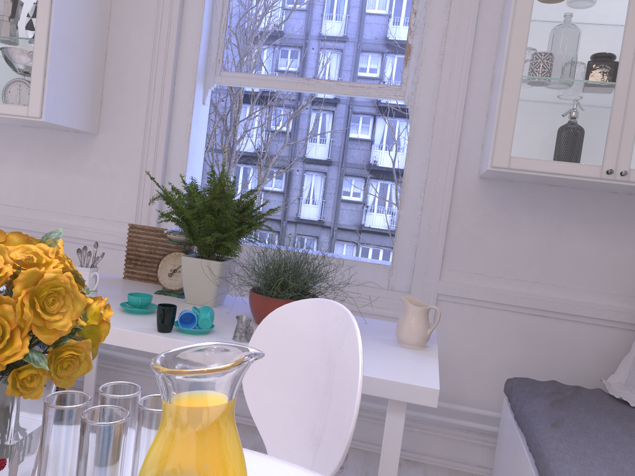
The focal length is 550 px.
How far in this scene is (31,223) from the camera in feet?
9.00

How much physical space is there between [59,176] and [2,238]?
228 cm

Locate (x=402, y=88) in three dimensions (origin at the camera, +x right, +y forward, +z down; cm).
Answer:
(39, 251, -68)

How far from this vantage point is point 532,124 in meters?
1.90

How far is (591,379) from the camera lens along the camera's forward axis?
2.26m

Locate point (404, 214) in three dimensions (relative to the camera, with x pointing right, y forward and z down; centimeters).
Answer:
(38, 242, -11)

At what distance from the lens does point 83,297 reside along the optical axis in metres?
0.59

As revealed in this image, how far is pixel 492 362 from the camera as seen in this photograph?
2342 mm

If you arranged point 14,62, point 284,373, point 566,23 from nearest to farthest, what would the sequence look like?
1. point 284,373
2. point 566,23
3. point 14,62

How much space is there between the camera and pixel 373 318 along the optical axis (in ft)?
8.00

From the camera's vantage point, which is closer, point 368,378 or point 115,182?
point 368,378

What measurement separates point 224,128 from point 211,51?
1701mm

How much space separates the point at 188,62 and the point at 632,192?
1996 mm

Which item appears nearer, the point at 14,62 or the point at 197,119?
the point at 14,62

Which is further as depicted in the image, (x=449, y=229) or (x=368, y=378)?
(x=449, y=229)

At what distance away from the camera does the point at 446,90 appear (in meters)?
2.33

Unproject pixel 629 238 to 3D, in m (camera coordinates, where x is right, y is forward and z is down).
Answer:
(1.26, 2.21, 0.00)

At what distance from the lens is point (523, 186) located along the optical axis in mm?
2285

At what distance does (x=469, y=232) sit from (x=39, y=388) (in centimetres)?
202

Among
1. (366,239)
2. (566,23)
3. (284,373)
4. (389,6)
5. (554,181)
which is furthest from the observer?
(366,239)

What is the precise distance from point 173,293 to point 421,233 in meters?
1.06

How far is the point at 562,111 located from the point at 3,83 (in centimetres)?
221

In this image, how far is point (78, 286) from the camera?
0.64 m
